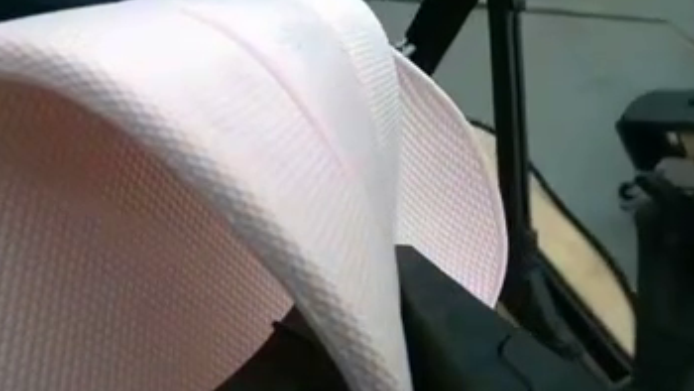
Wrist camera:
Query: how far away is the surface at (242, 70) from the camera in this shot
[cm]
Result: 8.5cm
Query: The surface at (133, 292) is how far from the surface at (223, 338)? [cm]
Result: 2.1cm
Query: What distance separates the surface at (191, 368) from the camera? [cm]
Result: 13.7cm
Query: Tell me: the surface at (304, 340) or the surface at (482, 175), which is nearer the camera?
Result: the surface at (304, 340)
